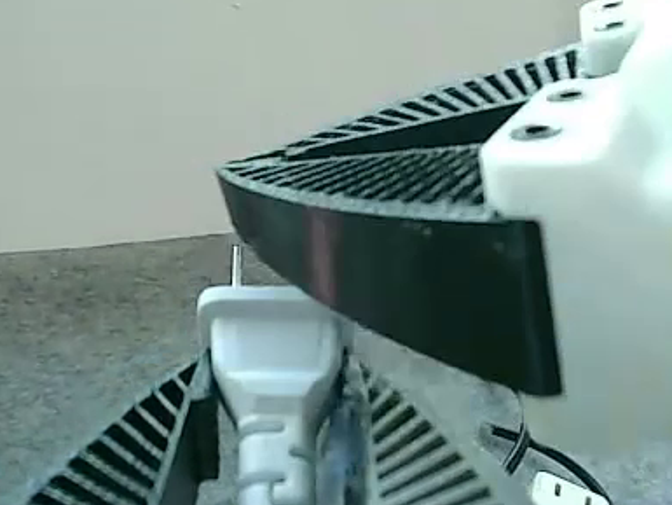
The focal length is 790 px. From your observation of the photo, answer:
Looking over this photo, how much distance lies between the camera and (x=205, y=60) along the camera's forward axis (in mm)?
444

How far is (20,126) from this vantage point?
1.321 ft

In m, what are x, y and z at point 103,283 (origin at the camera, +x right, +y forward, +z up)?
(-0.133, 0.442, -0.018)

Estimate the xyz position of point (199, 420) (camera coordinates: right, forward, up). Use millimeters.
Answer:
(-20, 117, -25)

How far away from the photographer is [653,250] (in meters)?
0.09

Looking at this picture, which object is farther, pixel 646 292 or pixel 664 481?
pixel 664 481

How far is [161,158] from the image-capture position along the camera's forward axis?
458 millimetres

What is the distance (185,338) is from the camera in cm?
40.7

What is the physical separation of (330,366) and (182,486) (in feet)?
0.10

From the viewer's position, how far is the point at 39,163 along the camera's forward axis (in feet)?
1.37

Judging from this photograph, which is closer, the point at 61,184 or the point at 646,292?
the point at 646,292

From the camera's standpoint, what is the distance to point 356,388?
11.5 centimetres

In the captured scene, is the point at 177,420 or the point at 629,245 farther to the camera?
the point at 177,420

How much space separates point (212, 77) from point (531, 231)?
38.5cm

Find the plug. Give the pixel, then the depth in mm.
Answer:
(267,421), 117 mm

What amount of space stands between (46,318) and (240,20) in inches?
7.75

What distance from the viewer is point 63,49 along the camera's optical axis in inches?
15.63

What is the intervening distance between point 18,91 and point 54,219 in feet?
0.26
